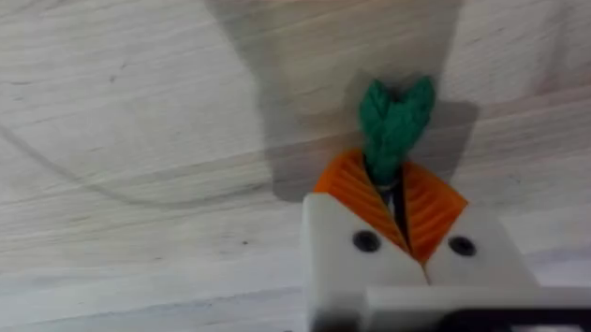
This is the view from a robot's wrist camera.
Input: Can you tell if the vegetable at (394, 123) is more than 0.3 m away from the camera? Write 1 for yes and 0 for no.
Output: 0
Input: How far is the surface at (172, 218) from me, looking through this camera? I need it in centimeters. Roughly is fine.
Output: 21 cm
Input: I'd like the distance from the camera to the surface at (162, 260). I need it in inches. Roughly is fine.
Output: 9 in
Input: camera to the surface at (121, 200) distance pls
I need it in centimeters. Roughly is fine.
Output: 20 cm
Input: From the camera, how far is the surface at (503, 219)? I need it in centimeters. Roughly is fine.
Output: 22 cm
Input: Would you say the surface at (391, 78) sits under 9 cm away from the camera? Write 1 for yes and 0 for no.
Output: 0
